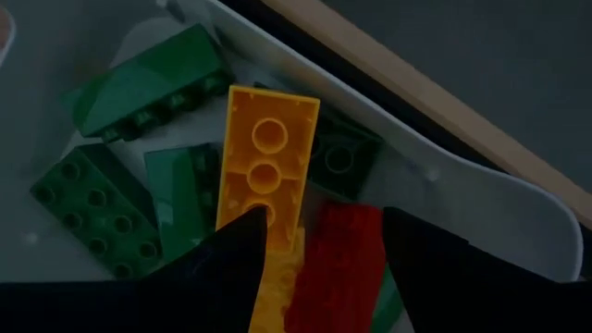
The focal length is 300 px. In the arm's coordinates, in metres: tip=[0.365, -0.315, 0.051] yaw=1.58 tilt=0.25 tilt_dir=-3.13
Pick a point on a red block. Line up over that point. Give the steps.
Red block: pixel (347, 250)
Where the gripper would land: (321, 199)
Gap right in the image ≈ 0.010 m
Gap up in the image ≈ -0.018 m
Image right, in the arm's axes = (cos(yaw), sin(yaw)) = (cos(1.58), sin(1.58)) = (-0.009, 1.000)
Image up, in the arm's axes = (-sin(yaw), cos(yaw)) = (-1.000, -0.009)
Move = gap right * image right + gap up * image up = 0.010 * (-0.009, 1.000) + (-0.018) * (-1.000, -0.009) = (0.018, 0.010) m
New position = tip + move = (0.365, -0.315) + (0.018, 0.010) = (0.383, -0.305) m
Distance to move = sqrt(0.018^2 + 0.010^2) = 0.021 m
Lined up to begin with (within 0.02 m)? 0.021 >= 0.02, so no
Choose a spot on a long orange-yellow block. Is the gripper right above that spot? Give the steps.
Long orange-yellow block: pixel (264, 152)
Where the gripper would land: (321, 199)
Gap right in the image ≈ -0.024 m
Gap up in the image ≈ 0.024 m
Image right, in the arm's axes = (cos(yaw), sin(yaw)) = (cos(1.58), sin(1.58)) = (-0.009, 1.000)
Image up, in the arm's axes = (-sin(yaw), cos(yaw)) = (-1.000, -0.009)
Move = gap right * image right + gap up * image up = -0.024 * (-0.009, 1.000) + 0.024 * (-1.000, -0.009) = (-0.024, -0.024) m
New position = tip + move = (0.365, -0.315) + (-0.024, -0.024) = (0.341, -0.339) m
Distance to move = sqrt((-0.024)^2 + (-0.024)^2) = 0.034 m
Lined up (within 0.02 m)? 0.034 >= 0.02, so no
